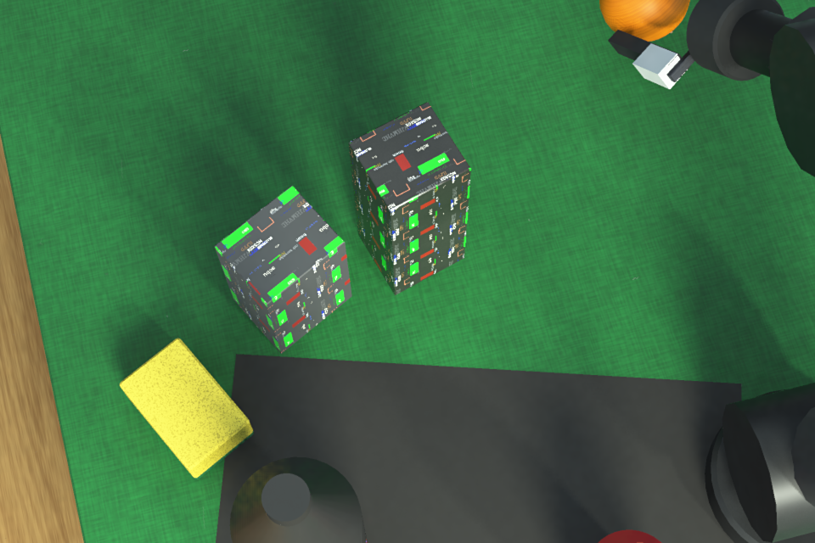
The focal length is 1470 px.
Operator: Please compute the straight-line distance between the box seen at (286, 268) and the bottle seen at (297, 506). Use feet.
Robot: Approximately 1.0 feet.
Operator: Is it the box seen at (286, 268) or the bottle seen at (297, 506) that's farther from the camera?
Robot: The box.
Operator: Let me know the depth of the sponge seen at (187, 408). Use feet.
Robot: Approximately 4.0 feet.
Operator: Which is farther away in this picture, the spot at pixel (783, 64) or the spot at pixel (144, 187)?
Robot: The spot at pixel (144, 187).
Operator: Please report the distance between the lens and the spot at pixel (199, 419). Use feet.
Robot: Approximately 3.9 feet.
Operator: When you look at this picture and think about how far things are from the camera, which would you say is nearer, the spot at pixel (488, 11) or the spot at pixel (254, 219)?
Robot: The spot at pixel (254, 219).
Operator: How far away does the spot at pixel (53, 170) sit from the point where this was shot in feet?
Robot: Approximately 4.4 feet.
